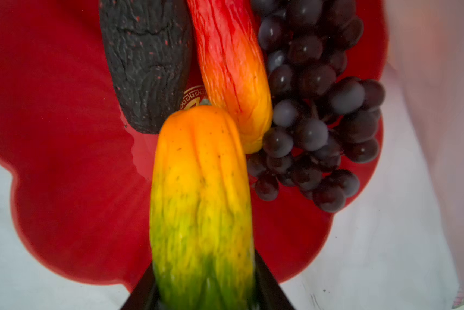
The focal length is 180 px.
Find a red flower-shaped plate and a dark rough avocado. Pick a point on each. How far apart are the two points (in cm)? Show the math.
Red flower-shaped plate: at (37, 103), depth ≈ 10.9 cm
Dark rough avocado: at (146, 28), depth ≈ 9.1 cm
Difference in the image plane ≈ 7.7 cm
Depth difference = 10.9 - 9.1 = 1.8 cm
Distance = sqrt(difference in the image plane^2 + depth difference^2) = sqrt(7.7^2 + 1.8^2) = 7.9 cm
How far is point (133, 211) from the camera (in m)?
0.149
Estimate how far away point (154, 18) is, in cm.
9.2
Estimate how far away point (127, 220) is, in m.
0.144
